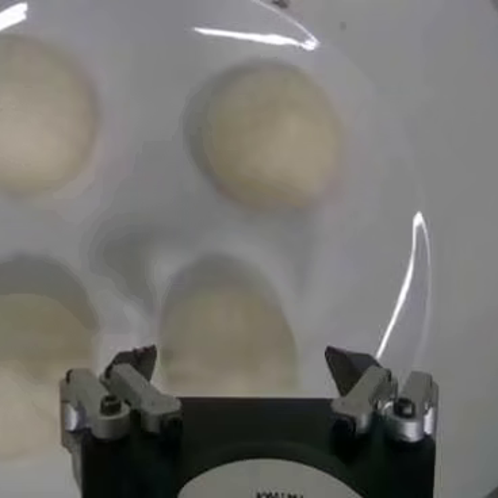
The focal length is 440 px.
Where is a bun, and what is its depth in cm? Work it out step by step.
Position in the image: (223, 332)
Endpoints: (161, 341), (292, 341)
Size in the image = 292 − 161 = 131 px
Real size ≈ 7.9 cm
Distance from the camera = focal length × real size / size in the image = 440 × 7.9 / 131 = 26.5 cm
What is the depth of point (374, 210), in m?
0.290
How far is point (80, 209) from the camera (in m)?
0.259
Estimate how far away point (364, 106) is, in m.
0.290
